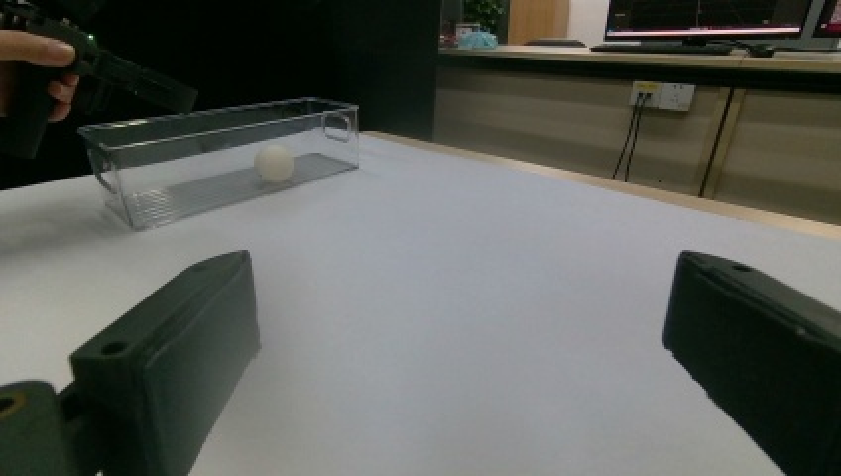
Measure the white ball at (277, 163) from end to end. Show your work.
Actual span: about 3.8 cm
Opposite edges: (254, 163), (292, 163)
Span in pixels = 292 - 254 = 38 px
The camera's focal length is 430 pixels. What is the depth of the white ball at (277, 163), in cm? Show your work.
Distance = focal length * actual span / span in pixels = 430 * 3.8 / 38 = 43.0 cm
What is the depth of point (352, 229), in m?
0.36
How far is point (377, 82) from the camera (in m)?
1.12
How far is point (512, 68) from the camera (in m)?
1.60
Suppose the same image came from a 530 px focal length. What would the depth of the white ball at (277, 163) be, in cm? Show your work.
Distance = focal length * actual span / span in pixels = 530 * 3.8 / 38 = 53.0 cm
